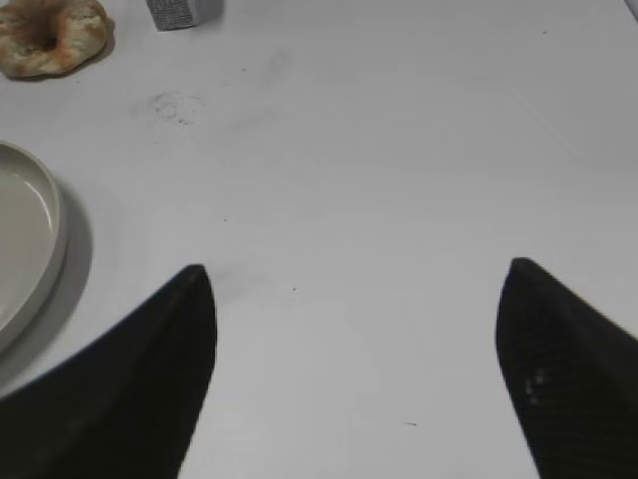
Which way to the plate at column 34, row 232 from the tool tip, left or right?
A: right
B: left
-> B
I want to know how far the plate at column 34, row 232 is from the camera.
A: 402 millimetres
B: 638 millimetres
-> A
